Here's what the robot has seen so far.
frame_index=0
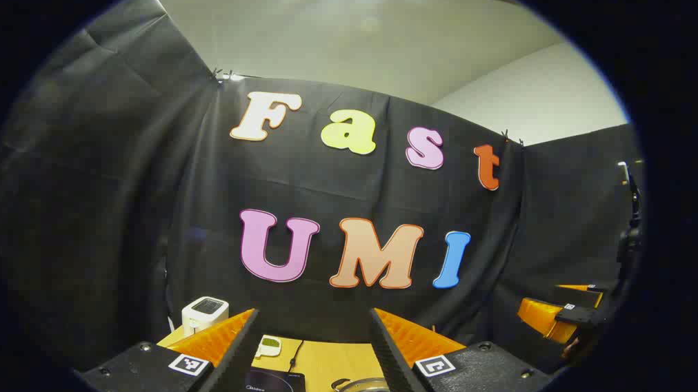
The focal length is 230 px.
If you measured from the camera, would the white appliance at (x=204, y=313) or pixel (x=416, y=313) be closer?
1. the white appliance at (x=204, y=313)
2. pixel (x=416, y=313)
1
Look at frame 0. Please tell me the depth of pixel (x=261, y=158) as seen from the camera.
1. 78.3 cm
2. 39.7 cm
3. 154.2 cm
1
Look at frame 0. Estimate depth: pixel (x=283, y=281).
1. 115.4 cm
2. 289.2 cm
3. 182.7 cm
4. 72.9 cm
4
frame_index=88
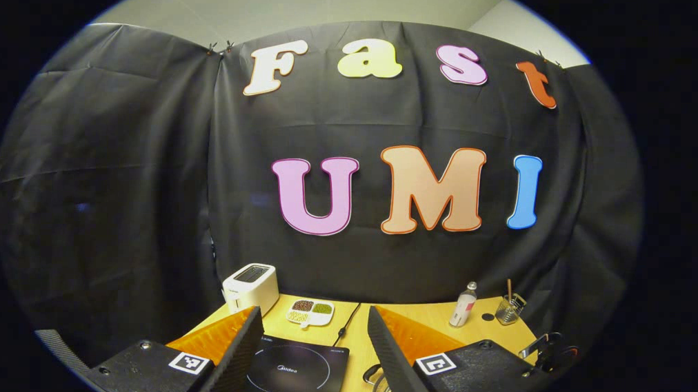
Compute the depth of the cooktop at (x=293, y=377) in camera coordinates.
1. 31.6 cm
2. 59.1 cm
1
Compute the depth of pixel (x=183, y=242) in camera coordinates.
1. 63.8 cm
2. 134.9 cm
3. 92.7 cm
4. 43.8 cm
1
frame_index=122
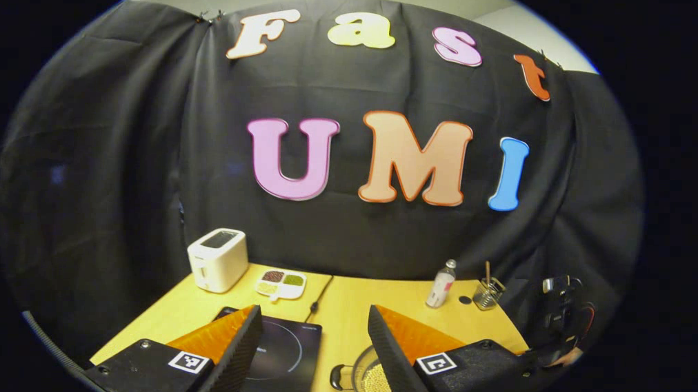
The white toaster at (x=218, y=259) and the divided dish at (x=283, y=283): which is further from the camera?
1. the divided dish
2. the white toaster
1
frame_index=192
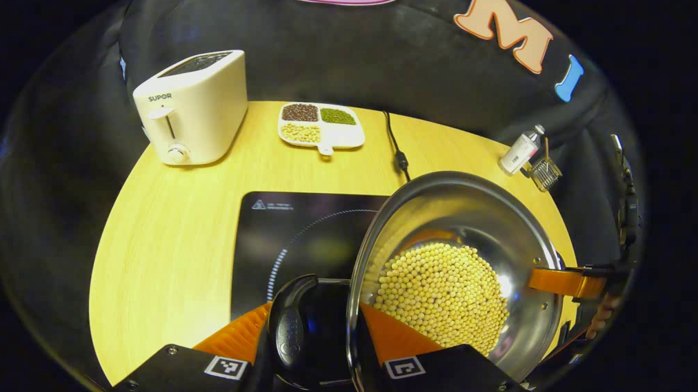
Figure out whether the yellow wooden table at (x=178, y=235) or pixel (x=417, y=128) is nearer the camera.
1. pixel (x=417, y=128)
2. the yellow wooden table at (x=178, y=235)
2
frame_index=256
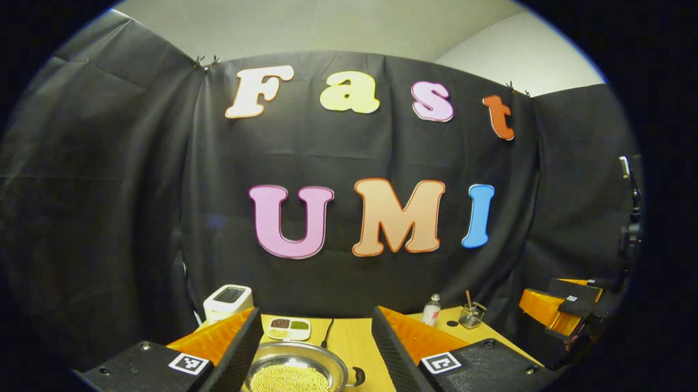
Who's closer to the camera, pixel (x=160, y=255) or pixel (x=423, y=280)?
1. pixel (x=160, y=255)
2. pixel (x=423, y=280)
1
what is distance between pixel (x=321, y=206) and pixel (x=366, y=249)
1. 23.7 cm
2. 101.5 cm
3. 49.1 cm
1
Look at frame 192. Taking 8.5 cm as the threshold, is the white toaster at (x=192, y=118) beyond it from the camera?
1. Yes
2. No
1
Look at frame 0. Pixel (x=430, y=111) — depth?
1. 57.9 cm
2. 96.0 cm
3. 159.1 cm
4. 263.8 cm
2
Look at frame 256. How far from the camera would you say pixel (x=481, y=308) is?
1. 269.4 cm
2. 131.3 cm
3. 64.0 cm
3
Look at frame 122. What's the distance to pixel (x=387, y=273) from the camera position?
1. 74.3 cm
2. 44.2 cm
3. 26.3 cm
1
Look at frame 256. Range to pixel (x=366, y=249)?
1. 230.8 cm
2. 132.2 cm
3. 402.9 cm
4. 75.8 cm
4
